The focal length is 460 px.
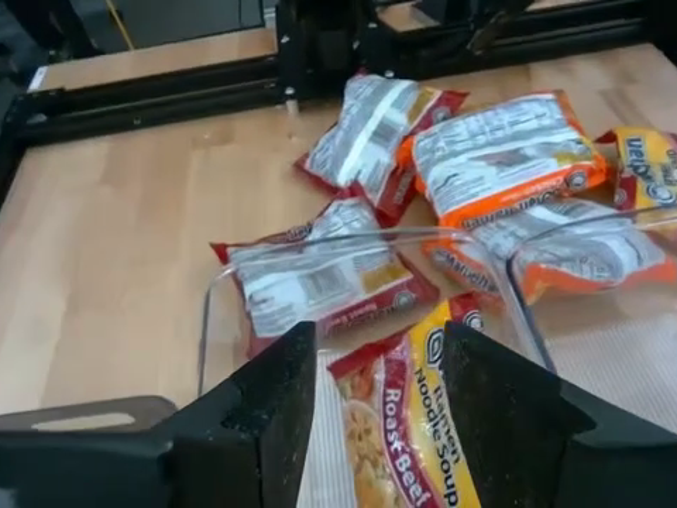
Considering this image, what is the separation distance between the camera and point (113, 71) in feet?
1.908

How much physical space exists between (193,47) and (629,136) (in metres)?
0.514

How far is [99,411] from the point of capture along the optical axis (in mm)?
248

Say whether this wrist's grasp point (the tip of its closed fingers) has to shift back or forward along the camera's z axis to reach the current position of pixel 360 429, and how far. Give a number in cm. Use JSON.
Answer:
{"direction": "forward", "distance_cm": 13.7}

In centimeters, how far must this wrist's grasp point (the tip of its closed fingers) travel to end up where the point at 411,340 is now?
15.8

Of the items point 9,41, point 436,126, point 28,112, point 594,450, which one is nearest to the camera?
point 594,450

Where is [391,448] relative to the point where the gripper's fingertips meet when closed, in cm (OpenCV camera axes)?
(1.8, 8.1, 12.7)

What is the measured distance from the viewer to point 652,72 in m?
0.477

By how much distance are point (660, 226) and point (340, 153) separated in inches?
9.80

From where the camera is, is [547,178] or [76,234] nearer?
[547,178]

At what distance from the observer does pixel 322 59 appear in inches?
18.90

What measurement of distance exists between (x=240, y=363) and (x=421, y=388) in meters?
0.143

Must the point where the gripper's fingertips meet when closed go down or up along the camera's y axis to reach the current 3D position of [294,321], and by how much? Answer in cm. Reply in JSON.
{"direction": "down", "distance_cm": 2.6}

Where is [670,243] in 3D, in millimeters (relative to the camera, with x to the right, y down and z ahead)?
(231, -7, 317)

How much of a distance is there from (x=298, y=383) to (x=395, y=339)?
19.8 cm

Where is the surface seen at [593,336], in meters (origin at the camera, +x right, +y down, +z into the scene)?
(0.175, 0.057, 0.313)

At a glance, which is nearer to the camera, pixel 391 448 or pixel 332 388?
pixel 391 448

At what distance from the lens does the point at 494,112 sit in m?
0.371

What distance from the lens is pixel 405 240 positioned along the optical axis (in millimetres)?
356

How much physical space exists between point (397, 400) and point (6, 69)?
9.595ft

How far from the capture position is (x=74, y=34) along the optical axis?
183.6 centimetres

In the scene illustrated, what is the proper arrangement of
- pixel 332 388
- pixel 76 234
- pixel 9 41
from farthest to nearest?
pixel 9 41 > pixel 76 234 > pixel 332 388

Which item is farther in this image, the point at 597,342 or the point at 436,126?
the point at 436,126

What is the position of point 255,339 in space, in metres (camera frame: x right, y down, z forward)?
(-0.057, 0.059, 0.317)

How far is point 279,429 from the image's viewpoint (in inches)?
2.65

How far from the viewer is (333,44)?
0.469 m

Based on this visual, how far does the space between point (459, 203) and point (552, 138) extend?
0.298 ft
